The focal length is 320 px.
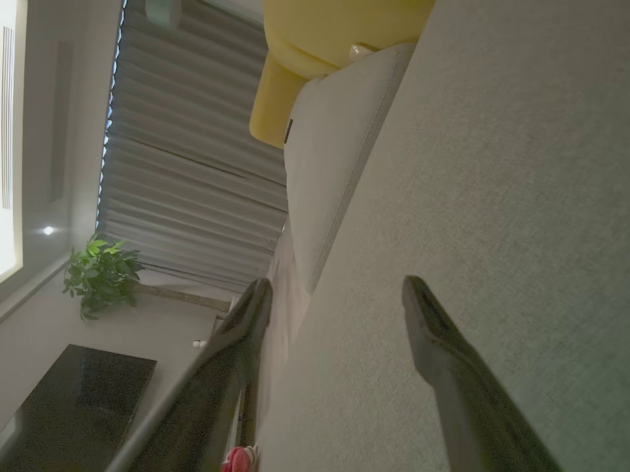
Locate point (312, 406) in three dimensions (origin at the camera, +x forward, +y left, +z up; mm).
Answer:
(324, 3, -178)

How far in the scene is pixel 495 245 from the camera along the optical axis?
165mm

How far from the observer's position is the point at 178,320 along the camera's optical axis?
359.6cm

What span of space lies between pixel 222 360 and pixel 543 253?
0.14m

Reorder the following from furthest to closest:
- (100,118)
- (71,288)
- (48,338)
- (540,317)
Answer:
1. (100,118)
2. (71,288)
3. (48,338)
4. (540,317)

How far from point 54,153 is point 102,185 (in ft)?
1.89

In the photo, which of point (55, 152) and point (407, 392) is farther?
point (55, 152)

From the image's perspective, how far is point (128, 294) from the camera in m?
3.52

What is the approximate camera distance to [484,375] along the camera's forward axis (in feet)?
0.21

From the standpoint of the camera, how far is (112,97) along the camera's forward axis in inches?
138.65

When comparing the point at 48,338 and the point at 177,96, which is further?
the point at 177,96

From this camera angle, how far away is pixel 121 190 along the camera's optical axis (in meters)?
3.88

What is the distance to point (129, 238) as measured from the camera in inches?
161.67

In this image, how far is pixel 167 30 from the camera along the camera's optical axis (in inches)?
131.88

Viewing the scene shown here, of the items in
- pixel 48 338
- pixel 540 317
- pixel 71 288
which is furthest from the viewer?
pixel 71 288

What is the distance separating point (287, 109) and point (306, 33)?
1.78 meters

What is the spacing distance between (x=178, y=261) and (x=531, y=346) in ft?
14.89

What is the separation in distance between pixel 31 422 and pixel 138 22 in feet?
11.62

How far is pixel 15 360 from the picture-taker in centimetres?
253.4

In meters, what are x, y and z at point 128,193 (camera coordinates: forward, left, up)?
(3.893, 2.159, 0.493)

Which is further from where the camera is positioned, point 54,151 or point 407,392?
point 54,151

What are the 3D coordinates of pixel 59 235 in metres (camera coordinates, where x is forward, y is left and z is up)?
(3.797, 2.929, 0.000)

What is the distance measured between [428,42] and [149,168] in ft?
13.22
